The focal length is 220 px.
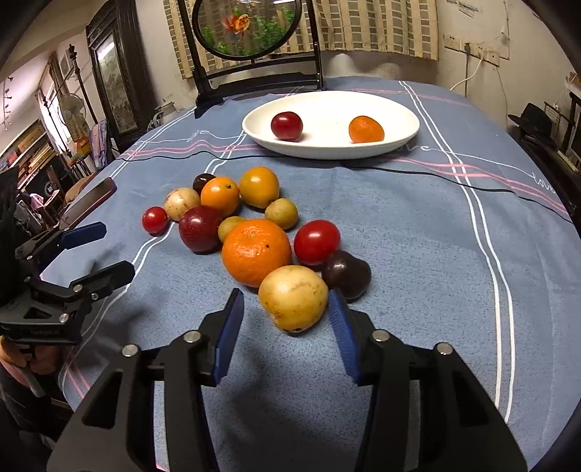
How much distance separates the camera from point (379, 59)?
776mm

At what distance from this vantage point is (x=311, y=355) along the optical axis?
0.116 metres

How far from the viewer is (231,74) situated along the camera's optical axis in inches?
41.65

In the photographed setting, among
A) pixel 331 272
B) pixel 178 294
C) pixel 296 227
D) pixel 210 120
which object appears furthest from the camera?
pixel 210 120

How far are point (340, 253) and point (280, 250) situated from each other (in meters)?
0.036

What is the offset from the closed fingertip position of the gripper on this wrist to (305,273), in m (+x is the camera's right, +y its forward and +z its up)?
(0.008, -0.014, 0.018)

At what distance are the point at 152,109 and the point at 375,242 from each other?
177.5 cm

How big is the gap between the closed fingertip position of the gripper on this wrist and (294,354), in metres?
0.034

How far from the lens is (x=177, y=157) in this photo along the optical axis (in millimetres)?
338

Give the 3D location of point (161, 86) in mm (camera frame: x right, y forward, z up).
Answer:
(-944, 1184, 1127)

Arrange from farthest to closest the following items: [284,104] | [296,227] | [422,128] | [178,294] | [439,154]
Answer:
[284,104]
[422,128]
[439,154]
[296,227]
[178,294]

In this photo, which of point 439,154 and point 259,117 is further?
point 259,117

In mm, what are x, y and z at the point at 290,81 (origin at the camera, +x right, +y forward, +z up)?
(6, 473, 398)

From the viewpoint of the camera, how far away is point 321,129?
299mm

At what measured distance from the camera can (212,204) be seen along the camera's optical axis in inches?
7.37

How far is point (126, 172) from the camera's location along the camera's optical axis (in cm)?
36.2

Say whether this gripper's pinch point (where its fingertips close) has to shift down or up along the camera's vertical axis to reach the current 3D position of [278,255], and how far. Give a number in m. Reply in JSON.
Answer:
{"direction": "up", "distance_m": 0.026}

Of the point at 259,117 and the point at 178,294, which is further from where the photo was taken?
the point at 259,117

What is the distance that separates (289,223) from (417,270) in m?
0.104

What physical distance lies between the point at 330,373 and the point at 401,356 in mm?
58

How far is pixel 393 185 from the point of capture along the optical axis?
0.194 meters

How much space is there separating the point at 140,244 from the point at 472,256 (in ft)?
1.013

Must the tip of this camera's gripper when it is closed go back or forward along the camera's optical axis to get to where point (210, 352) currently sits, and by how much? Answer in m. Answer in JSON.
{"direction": "back", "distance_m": 0.059}

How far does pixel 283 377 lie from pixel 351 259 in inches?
3.13

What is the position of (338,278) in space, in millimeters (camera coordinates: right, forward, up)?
(29, 124, -24)

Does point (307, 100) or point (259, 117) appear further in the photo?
point (307, 100)

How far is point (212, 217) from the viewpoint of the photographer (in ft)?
0.556
